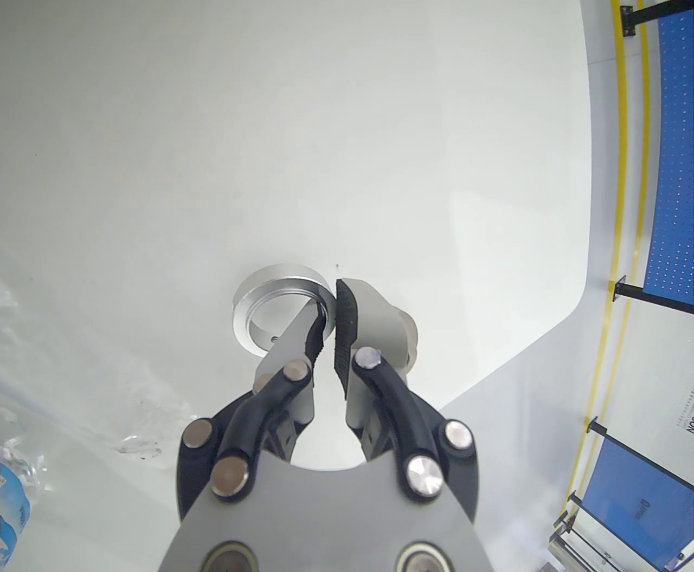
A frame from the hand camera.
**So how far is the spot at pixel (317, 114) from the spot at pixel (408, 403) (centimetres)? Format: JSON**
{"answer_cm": 13.1}

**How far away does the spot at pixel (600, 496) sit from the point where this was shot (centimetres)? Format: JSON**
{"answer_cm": 204.9}

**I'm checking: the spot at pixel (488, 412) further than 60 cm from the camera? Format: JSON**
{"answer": true}

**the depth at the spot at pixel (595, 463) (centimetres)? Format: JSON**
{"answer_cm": 202.5}

